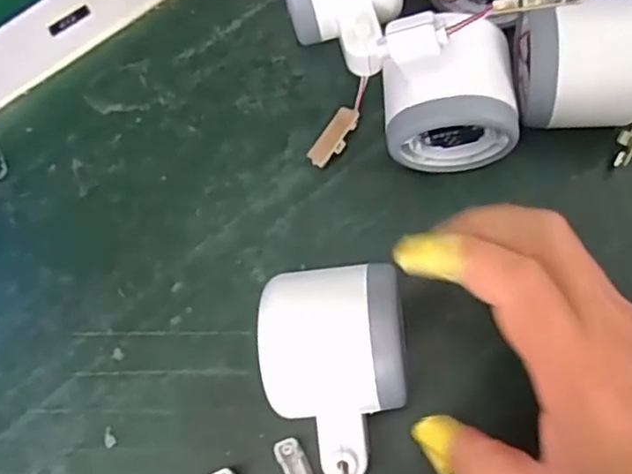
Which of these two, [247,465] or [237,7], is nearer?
[247,465]

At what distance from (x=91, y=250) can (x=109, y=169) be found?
0.137 ft

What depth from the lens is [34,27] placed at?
37.1cm

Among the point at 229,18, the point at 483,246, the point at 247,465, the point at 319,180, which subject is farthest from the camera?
the point at 229,18

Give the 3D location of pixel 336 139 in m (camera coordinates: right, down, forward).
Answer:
(0.011, -0.048, 0.326)

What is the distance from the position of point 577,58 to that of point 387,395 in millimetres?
156

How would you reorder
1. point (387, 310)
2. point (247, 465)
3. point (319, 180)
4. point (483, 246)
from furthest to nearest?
1. point (319, 180)
2. point (247, 465)
3. point (387, 310)
4. point (483, 246)

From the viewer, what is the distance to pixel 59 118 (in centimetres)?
35.8

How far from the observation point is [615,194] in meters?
0.304

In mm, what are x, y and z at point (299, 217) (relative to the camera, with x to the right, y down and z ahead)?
(-7, -10, 326)

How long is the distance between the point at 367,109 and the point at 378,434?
0.506ft

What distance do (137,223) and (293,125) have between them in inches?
3.56

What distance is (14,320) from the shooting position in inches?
13.10

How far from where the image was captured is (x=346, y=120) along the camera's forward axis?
32.7cm

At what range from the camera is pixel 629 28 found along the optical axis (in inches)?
10.23

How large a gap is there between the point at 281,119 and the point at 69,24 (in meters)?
0.127

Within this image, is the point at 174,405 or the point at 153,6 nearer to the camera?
the point at 174,405

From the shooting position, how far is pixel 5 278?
0.341m

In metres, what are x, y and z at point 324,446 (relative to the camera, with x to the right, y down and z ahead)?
(0.005, 0.083, 0.268)

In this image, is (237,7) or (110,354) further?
(237,7)

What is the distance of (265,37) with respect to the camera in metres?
0.356

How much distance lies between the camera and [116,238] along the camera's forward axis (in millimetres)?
338

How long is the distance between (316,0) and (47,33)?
0.505 feet
